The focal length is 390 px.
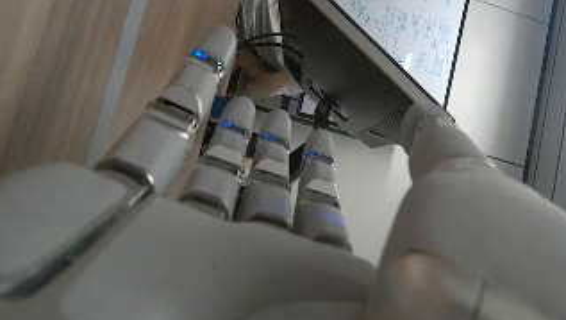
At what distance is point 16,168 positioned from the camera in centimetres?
18.8

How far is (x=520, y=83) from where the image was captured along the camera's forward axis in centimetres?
215.5

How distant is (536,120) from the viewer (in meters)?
2.131

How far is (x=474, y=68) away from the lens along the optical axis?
2169mm

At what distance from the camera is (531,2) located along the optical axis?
2.148 m

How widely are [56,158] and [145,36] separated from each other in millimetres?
95

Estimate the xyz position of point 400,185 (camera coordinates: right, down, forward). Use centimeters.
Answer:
(67.8, 12.8, 217.5)

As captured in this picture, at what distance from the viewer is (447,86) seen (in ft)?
6.578

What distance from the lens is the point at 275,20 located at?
167.2 centimetres

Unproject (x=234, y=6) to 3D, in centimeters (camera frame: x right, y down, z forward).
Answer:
(-5.5, -17.3, 48.3)

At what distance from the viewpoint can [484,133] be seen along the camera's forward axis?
2167 millimetres

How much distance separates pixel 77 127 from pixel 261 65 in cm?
156.2

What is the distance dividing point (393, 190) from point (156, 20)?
2.043 meters

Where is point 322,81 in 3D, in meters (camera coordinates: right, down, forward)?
(0.090, -0.160, 0.852)

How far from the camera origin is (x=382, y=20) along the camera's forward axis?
2016mm
